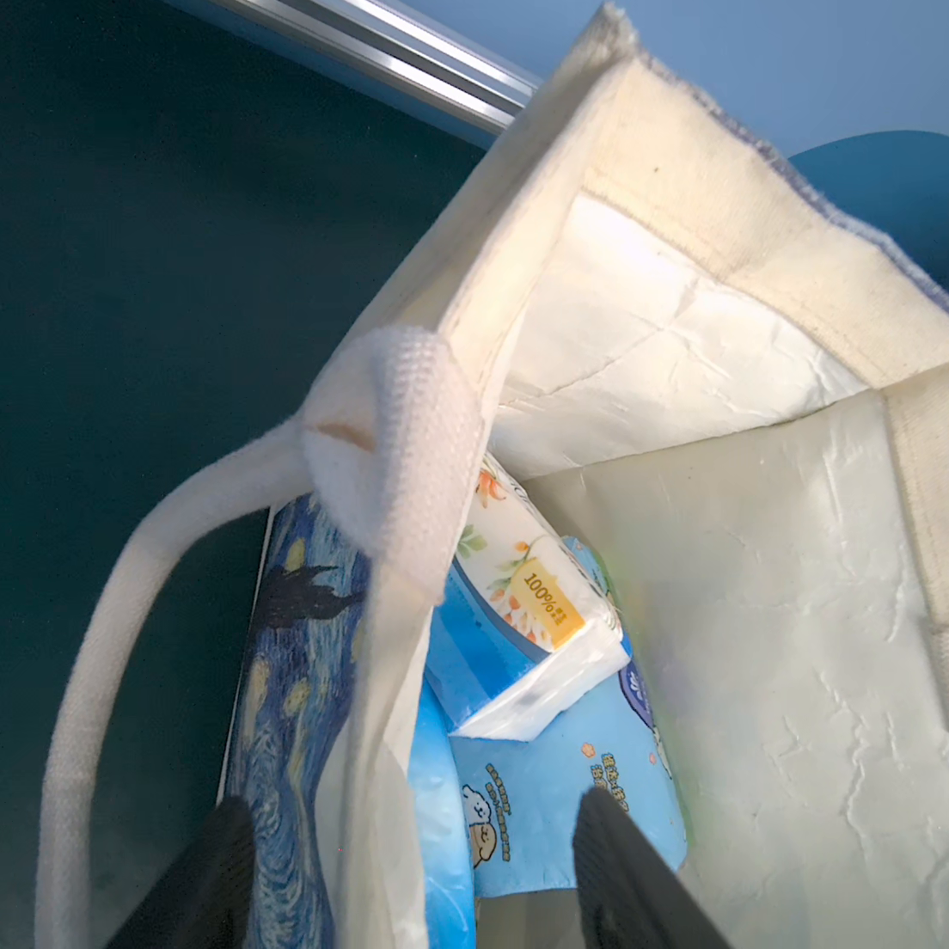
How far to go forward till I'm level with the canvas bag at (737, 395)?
13.4 centimetres

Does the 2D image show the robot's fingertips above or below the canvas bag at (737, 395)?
Below

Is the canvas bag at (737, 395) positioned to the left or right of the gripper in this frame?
Right

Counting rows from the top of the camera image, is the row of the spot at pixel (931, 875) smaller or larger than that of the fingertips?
Larger

